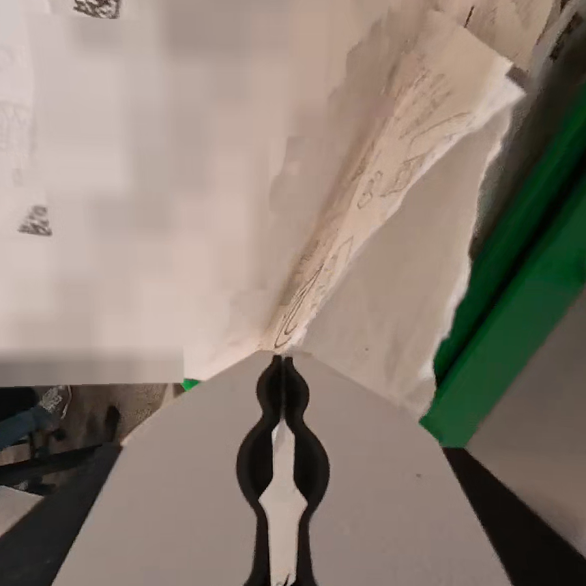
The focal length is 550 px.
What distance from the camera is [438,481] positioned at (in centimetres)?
8.5

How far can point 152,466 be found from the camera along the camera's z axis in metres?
0.09

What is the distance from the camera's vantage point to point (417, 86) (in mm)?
168

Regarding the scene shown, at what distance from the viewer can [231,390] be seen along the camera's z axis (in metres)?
0.11
